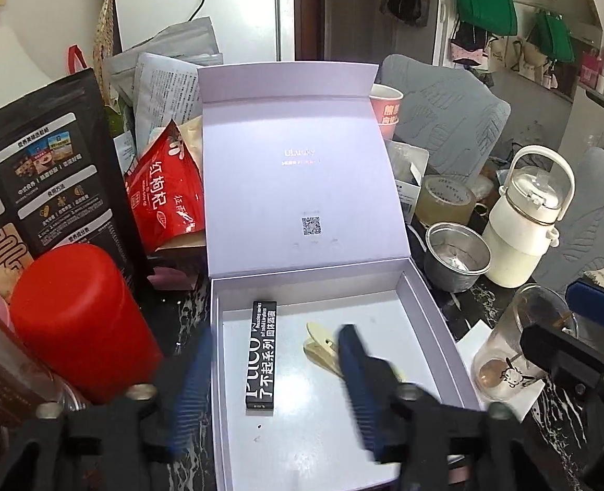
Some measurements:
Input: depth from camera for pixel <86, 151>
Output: 22.7 centimeters from the camera.
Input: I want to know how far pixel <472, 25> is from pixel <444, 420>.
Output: Roughly 204.4 centimeters in a straight line.
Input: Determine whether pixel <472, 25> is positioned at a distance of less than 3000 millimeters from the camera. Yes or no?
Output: yes
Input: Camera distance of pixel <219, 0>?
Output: 65.2 centimeters.
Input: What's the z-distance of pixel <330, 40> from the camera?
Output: Pixel <330, 40> sits about 307.5 centimeters away.
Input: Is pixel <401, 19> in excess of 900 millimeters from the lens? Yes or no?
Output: yes
